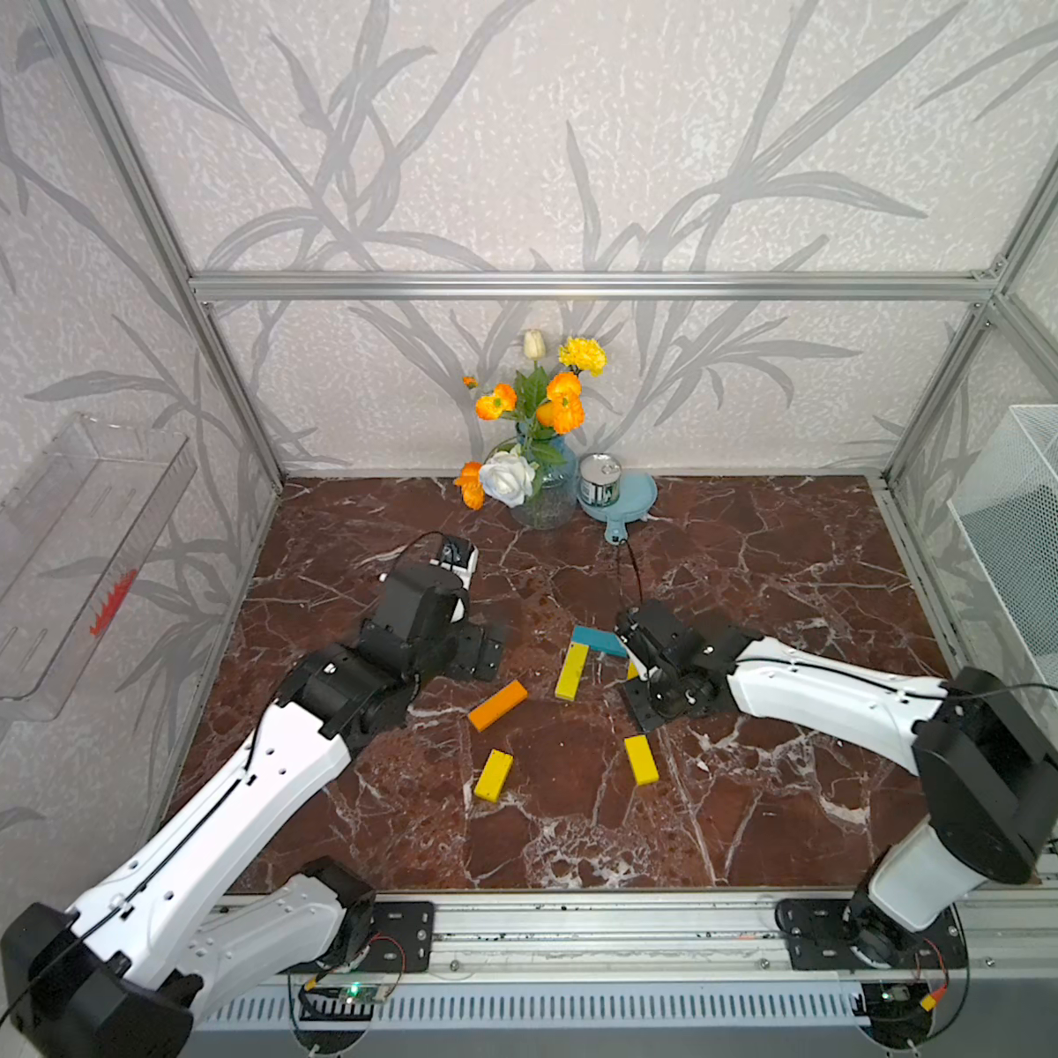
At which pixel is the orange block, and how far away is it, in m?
(510, 697), 0.940 m
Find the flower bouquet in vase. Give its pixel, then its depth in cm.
(533, 472), 84.8 cm
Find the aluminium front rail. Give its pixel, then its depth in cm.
(578, 935), 76.5 cm
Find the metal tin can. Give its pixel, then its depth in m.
(601, 473), 1.163 m
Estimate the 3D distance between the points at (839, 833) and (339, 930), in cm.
60.5
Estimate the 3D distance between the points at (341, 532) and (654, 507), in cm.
56.0
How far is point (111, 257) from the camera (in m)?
0.828
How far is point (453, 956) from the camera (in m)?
0.740
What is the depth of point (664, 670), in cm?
68.9
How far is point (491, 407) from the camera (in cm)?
83.6
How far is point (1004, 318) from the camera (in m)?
0.955
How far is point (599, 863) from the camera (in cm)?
80.4
